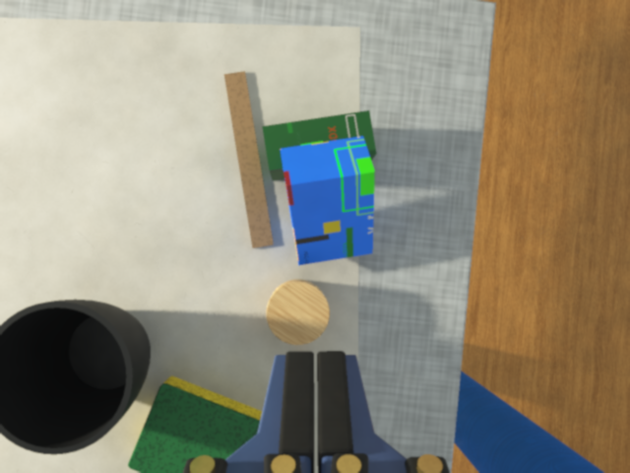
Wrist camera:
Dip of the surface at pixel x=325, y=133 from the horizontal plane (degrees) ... 0 deg
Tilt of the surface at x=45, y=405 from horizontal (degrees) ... 81 deg
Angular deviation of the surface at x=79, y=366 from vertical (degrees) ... 89 deg
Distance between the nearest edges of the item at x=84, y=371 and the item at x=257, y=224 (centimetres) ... 10 cm
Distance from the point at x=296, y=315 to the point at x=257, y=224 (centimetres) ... 8 cm
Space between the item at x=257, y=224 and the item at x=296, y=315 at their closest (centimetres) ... 3 cm
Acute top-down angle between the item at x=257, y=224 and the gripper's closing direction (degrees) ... 81 deg
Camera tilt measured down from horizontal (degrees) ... 87 deg
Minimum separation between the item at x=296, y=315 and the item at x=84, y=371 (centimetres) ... 8 cm
